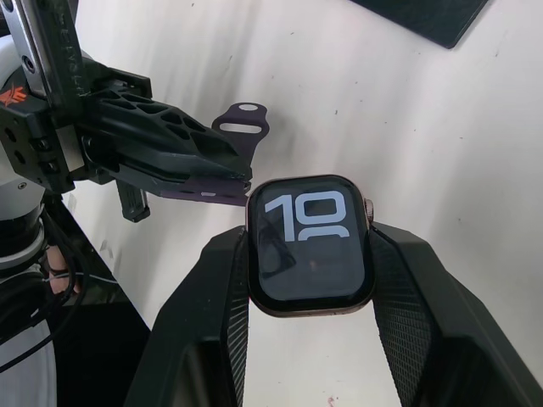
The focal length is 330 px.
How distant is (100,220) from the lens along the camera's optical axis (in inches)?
15.12

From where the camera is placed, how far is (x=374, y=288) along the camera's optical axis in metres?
0.088

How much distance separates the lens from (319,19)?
17.7 cm

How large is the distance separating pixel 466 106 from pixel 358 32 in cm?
6.6

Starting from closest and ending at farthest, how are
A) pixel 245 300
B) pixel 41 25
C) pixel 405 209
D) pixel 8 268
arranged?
pixel 245 300, pixel 41 25, pixel 405 209, pixel 8 268

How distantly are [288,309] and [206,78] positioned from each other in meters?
0.208

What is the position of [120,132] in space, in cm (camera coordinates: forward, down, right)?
(12.1, -2.4, -5.6)

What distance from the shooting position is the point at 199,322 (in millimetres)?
61

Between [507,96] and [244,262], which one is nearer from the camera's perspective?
[244,262]

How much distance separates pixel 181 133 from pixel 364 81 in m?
0.089

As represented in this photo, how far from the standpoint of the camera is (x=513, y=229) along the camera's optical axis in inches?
4.26

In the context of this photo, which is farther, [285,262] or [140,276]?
[140,276]

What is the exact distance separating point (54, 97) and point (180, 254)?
0.152 meters

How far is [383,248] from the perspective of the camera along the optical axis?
3.30 inches

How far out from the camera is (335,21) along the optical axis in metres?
0.170

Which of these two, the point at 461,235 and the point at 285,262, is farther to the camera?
the point at 461,235

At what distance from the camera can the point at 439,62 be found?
0.131 metres

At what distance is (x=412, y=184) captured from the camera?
0.439 feet

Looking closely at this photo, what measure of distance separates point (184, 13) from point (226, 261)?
0.907 ft

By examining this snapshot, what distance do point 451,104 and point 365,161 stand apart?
4.0cm

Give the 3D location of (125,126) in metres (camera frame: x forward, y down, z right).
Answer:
(0.119, -0.026, -0.053)

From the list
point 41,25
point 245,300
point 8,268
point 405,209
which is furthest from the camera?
point 8,268

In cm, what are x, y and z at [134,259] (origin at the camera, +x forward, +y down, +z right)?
(30.8, 5.6, -12.9)
